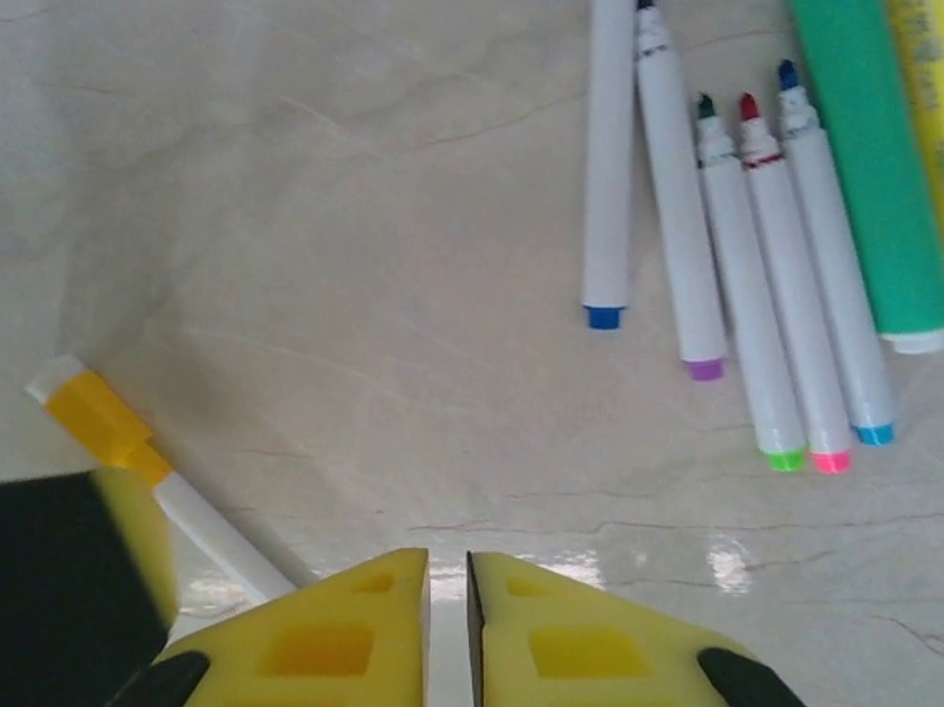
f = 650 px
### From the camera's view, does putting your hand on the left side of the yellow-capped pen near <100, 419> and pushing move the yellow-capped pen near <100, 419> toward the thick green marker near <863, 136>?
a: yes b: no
a: yes

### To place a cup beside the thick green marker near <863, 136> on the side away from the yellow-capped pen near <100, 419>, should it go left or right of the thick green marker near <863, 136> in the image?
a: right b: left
a: right

